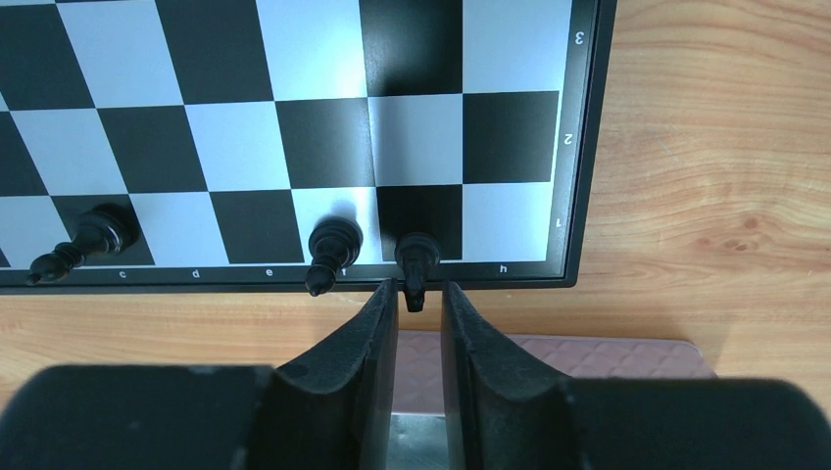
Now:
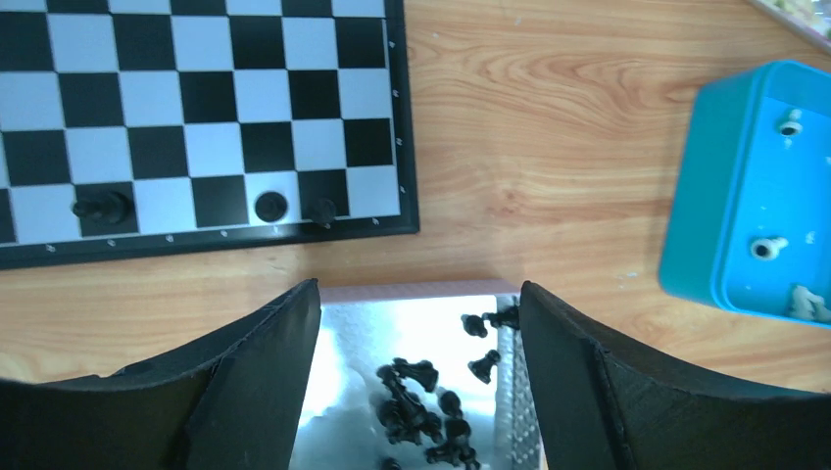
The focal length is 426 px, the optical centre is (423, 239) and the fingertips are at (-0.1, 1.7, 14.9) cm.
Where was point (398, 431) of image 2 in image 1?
out of view
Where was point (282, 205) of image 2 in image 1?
[354, 239]
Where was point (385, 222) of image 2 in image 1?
[518, 270]
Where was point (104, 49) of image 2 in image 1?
out of view
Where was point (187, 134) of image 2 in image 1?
[191, 121]
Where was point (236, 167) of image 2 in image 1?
[278, 180]
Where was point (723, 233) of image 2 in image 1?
out of view
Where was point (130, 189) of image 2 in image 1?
[129, 206]
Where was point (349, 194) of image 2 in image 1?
[463, 228]
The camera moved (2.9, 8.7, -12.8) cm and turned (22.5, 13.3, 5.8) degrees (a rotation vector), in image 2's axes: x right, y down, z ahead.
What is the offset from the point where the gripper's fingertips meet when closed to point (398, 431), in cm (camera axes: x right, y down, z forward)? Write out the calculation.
Match in image 1: out of view, so can't triangulate
Estimated depth ≈ 30.6 cm
Right of the camera ≈ -1.8 cm
Down from the camera ≈ 14.0 cm
Offset = (right, down, depth) − fingertips = (-1.8, 14.0, 30.6) − (-0.1, 1.7, 14.9) = (-1.7, 12.3, 15.7) cm
Is that point where the fingertips would close? no
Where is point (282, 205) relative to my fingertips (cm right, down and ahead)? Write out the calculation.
Match in image 1: (354, 239)
Lens distortion: small
With the camera's turn undone = (354, 239) rotated by (-22.5, -13.3, -5.8) degrees = (244, 437)
Parallax in y = 437 − 205 = 232 px
Pixels from centre = 437 − 239 = 198 px
Depth = (focal length × move down − pixels from centre × move ahead) / parallax = (426 × 8.7 − 198 × (-12.8)) / 232 = (3706.2 − (-2534.4)) / 232 = 6240.6 / 232 = 26.9 cm
Right of the camera = (x − centre x) × depth / focal length = (282 − 423) × 26.9 / 426 = -8.9 cm
Down from the camera = (y − centre y) × depth / focal length = (205 − 239) × 26.9 / 426 = -2.1 cm
Offset = (right, down, depth) − fingertips = (-8.9, -2.1, 26.9) − (-0.1, 1.7, 14.9) = (-8.8, -3.8, 12.0) cm
Is that point where the fingertips would close? no
